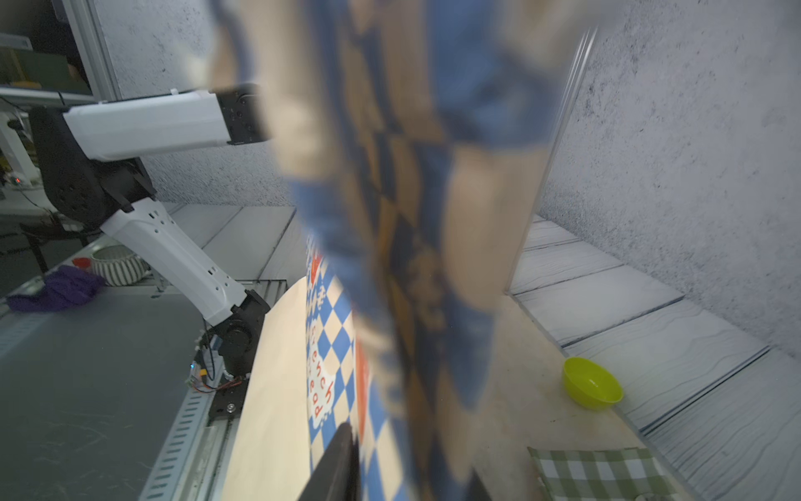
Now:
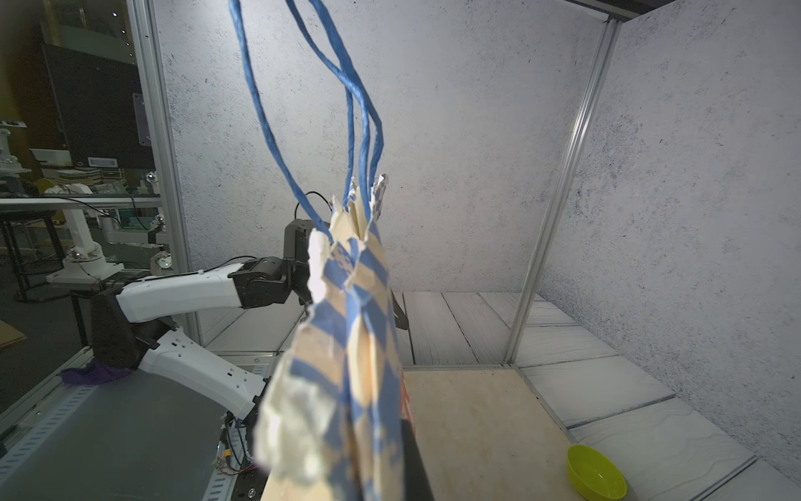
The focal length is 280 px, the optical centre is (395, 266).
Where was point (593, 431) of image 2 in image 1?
[589, 346]
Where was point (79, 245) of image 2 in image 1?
[18, 170]
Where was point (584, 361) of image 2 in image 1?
[585, 277]
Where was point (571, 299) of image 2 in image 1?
[573, 214]
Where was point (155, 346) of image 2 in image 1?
moved
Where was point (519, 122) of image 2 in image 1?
out of view
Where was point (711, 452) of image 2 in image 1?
[719, 349]
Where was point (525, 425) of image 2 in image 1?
[520, 343]
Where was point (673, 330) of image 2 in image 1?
[689, 228]
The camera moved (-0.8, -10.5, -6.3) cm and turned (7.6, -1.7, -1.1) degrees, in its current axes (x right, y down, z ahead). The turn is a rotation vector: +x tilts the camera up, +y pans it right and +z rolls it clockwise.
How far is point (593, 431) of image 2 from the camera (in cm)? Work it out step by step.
Same point in image 1: (589, 346)
Lens distortion: small, but non-square pixels can throw off triangulation
Depth ≈ 66.8 cm
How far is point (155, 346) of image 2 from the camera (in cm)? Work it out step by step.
Same point in image 1: it moved, so can't triangulate
Depth ≈ 45.6 cm
